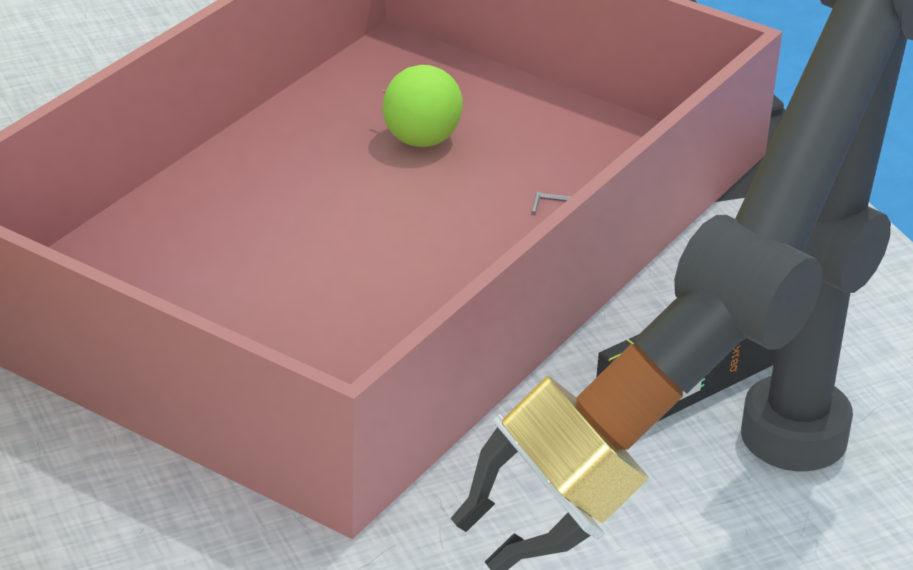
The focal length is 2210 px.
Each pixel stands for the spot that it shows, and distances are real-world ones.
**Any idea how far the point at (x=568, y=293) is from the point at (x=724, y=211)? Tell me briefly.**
About 0.8 feet apart.

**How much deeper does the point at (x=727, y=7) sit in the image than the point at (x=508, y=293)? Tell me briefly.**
That's about 6.5 feet.

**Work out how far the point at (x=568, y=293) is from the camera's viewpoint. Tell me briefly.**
Somewhere near 5.4 feet.

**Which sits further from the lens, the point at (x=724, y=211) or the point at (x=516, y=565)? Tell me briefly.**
The point at (x=724, y=211), it's more distant.

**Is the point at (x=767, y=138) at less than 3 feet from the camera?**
no

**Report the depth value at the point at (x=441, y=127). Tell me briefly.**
Close to 6.0 feet.

